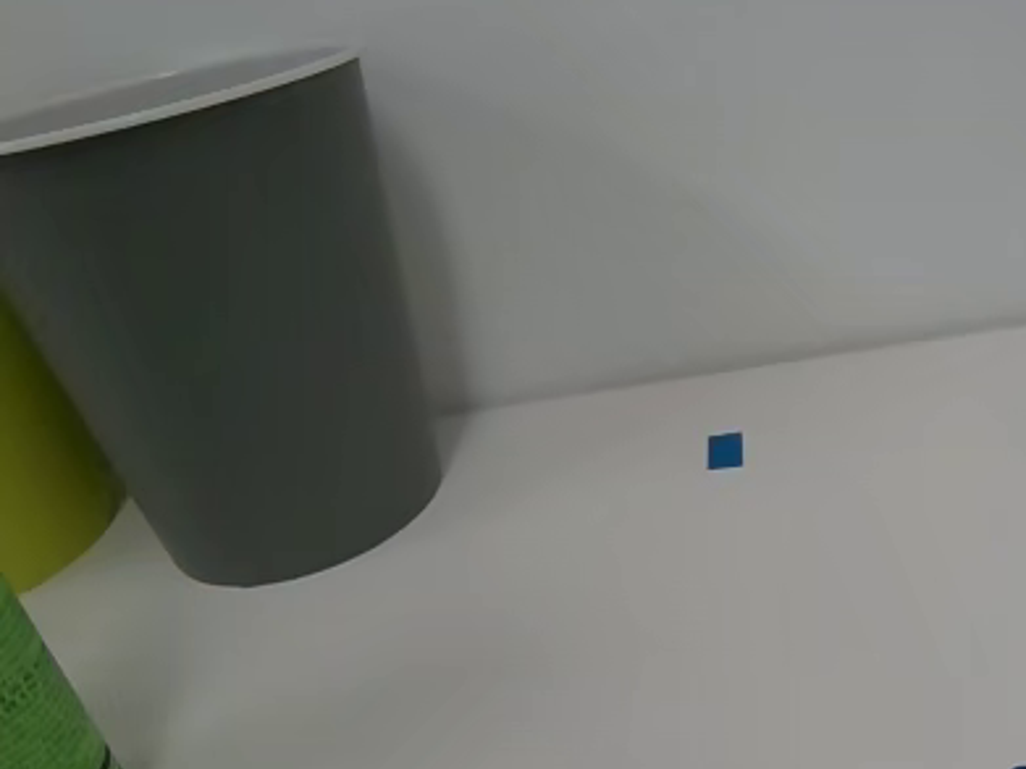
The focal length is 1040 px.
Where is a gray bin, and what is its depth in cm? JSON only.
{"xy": [261, 324], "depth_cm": 46.1}
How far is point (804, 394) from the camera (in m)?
0.60
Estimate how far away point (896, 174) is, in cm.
58.5
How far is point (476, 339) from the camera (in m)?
0.65
